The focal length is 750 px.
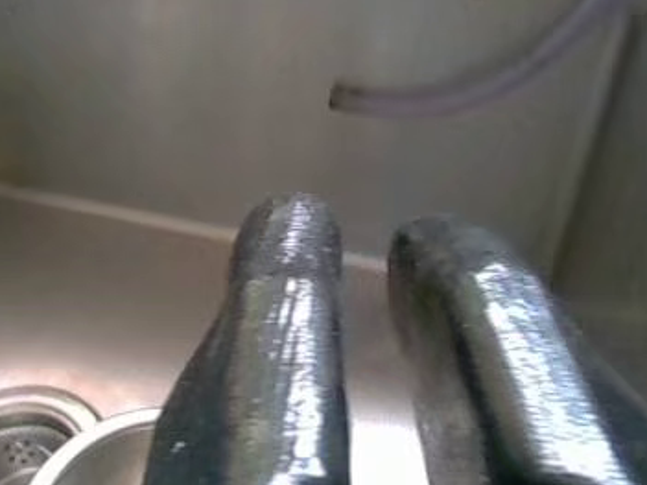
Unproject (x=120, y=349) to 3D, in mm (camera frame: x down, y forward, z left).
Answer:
(66, 448, 126)

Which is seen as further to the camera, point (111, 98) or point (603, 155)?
point (111, 98)

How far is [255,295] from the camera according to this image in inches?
2.75

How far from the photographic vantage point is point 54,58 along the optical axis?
45.7 cm

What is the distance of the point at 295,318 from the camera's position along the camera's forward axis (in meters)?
0.067

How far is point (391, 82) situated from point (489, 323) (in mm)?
353

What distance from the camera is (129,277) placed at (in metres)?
0.489

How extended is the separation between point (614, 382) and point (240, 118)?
15.79 inches

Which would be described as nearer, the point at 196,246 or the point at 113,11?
the point at 113,11

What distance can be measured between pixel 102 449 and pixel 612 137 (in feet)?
0.920

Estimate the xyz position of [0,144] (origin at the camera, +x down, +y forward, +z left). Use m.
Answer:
(-0.072, 0.517, 0.237)

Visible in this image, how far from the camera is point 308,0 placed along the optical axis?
391mm

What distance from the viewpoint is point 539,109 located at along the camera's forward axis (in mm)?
396

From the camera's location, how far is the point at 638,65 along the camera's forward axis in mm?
310

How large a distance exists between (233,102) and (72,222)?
0.171 metres

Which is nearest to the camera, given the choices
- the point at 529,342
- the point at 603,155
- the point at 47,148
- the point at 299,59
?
the point at 529,342

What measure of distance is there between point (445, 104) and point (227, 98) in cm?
13.0

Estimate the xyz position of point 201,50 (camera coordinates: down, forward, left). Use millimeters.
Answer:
(-114, 426, 72)

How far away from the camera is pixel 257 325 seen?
66 millimetres

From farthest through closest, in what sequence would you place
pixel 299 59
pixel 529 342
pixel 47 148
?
pixel 47 148 → pixel 299 59 → pixel 529 342

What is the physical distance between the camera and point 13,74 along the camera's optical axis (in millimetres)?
473

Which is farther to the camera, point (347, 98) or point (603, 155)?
point (347, 98)

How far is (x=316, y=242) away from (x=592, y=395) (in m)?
0.033
